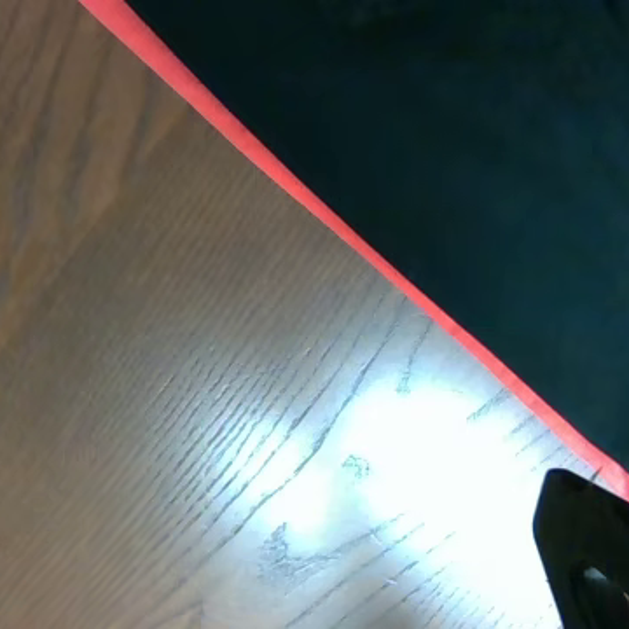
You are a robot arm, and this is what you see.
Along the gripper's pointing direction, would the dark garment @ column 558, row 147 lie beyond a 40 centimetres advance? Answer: nope
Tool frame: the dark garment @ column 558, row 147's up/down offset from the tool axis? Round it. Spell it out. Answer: up: three centimetres
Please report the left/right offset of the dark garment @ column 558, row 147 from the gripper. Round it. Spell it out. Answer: right: fourteen centimetres
